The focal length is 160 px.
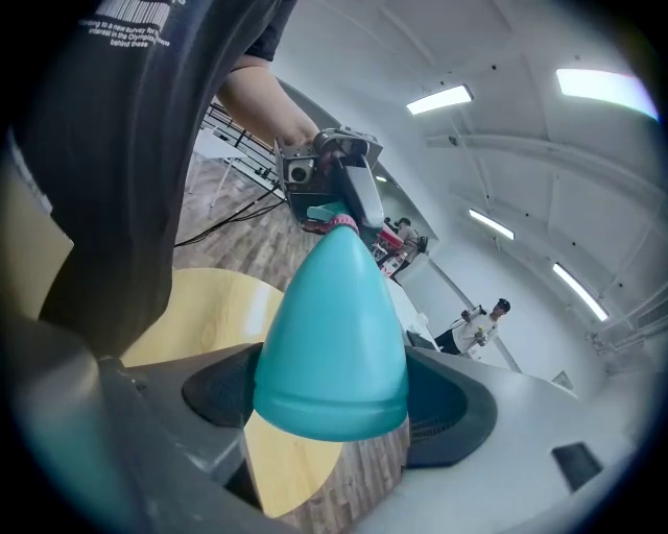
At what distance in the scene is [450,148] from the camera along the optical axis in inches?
125.98

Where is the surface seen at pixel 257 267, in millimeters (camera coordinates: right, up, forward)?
(-1005, -7, 2056)

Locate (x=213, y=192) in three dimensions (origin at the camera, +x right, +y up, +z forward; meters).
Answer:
(-2.263, 1.439, 2.487)

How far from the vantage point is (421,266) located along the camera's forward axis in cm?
665.0

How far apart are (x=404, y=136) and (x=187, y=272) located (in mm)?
5701

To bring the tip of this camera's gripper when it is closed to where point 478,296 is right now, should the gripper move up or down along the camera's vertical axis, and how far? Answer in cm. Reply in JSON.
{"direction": "down", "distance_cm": 92.4}

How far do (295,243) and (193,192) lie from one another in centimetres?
218.1

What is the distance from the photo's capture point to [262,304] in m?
0.573

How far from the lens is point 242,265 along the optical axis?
1.893 m

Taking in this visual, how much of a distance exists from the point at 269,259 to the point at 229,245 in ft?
2.071

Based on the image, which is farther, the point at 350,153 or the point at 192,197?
the point at 192,197

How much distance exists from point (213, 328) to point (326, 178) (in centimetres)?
48.5

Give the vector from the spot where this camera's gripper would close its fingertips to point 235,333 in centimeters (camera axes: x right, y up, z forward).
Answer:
(-28.2, -14.8, 31.3)

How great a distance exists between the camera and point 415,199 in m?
5.005

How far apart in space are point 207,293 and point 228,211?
2695 millimetres

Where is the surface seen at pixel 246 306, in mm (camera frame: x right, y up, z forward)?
(-298, -139, 517)

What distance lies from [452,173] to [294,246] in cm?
539.9

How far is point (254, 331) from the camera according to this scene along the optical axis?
472 millimetres

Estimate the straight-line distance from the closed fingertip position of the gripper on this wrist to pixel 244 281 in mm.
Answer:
585

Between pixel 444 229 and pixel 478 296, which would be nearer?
pixel 478 296

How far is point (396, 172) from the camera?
4.430m

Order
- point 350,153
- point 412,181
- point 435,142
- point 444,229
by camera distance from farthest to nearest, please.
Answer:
point 444,229 → point 412,181 → point 435,142 → point 350,153

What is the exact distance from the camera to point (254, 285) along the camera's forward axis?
0.607m

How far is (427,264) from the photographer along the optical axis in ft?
21.136

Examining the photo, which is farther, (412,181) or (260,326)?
(412,181)

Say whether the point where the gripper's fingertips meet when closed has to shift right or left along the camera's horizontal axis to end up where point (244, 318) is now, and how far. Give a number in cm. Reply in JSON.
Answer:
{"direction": "left", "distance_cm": 28.1}

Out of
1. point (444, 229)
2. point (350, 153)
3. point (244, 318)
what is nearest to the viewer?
point (350, 153)
